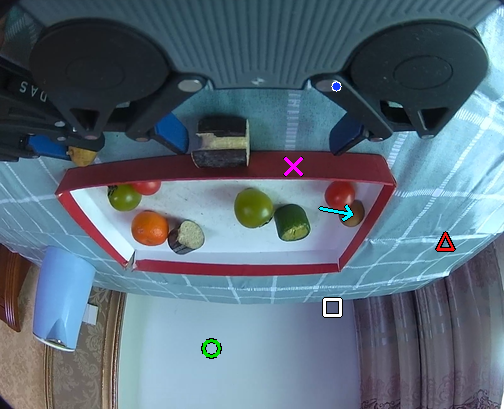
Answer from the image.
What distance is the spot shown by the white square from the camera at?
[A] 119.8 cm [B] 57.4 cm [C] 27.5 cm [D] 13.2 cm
A
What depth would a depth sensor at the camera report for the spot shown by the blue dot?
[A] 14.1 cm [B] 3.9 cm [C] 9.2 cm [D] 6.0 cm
D
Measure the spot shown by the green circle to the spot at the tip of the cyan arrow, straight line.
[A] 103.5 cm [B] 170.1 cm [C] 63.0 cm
A
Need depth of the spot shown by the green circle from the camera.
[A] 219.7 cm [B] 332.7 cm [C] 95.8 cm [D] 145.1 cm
C
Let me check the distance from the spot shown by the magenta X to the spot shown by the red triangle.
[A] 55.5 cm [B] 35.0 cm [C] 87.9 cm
B
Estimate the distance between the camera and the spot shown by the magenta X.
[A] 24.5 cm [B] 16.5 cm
B
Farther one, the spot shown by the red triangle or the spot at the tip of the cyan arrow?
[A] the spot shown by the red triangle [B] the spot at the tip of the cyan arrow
A
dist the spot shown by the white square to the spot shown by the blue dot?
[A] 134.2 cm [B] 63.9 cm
A
